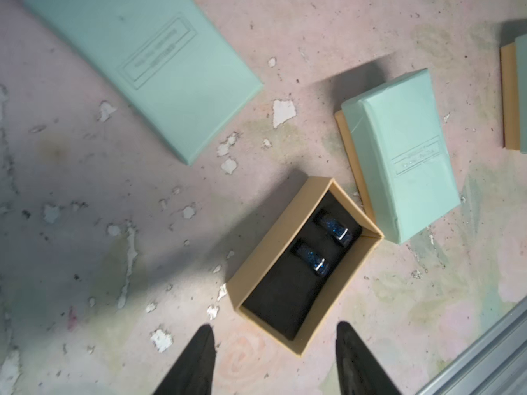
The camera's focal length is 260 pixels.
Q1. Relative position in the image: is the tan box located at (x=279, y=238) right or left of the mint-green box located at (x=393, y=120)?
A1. left

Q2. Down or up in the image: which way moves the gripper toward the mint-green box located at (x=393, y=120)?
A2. up

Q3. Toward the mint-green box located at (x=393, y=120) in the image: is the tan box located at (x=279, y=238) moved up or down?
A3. up

